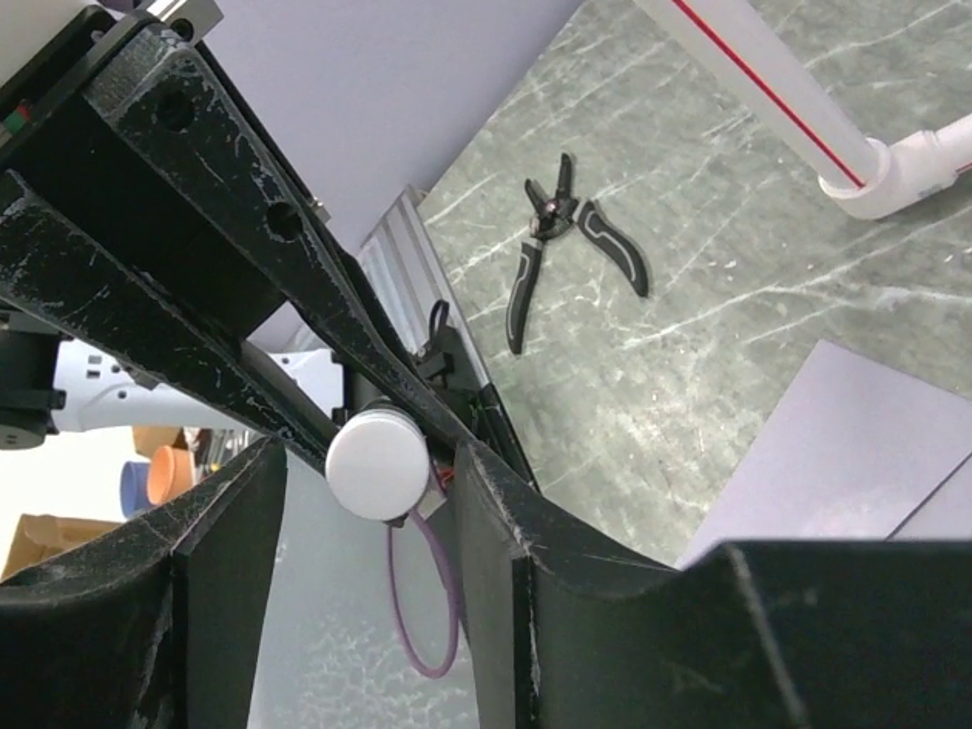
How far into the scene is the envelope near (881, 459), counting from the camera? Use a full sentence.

In camera coordinates, the envelope near (881, 459) has a depth of 35.5 cm.

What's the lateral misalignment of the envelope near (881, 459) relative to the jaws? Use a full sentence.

The sideways correction needed to align the end effector with the envelope near (881, 459) is 26.5 cm to the right.

